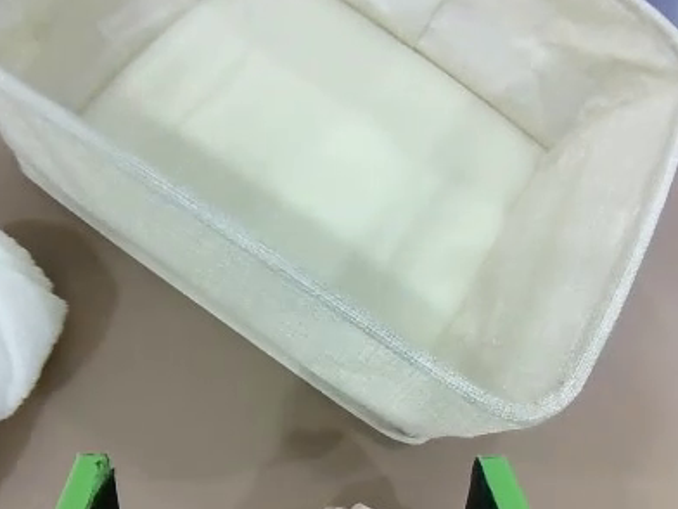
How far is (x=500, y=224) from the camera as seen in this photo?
357 millimetres

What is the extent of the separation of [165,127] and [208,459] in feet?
0.588

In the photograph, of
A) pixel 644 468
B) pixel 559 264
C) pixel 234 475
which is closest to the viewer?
pixel 559 264

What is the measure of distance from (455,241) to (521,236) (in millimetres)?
41

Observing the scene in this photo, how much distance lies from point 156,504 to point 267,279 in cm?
15.3

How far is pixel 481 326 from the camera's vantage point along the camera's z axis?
297mm

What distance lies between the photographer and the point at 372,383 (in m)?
0.251

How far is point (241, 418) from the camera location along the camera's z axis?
30.5 centimetres

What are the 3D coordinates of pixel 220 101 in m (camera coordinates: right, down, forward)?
(-0.066, -0.087, 0.344)

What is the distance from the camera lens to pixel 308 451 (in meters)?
0.307

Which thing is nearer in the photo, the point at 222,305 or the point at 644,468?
the point at 222,305

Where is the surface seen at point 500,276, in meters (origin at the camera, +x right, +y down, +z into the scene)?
(0.082, 0.010, 0.314)

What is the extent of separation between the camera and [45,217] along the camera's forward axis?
0.311m

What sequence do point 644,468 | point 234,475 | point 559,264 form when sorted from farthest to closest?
point 644,468 → point 234,475 → point 559,264

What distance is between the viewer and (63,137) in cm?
20.9

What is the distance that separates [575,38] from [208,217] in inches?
8.81

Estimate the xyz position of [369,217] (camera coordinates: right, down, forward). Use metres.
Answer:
(0.017, -0.020, 0.344)

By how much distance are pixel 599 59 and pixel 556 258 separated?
0.386 ft

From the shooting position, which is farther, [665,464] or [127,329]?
[665,464]

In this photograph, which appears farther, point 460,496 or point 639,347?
point 639,347

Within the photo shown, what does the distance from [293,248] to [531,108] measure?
0.551ft

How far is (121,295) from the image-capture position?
0.309m

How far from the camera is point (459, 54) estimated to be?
1.190 feet
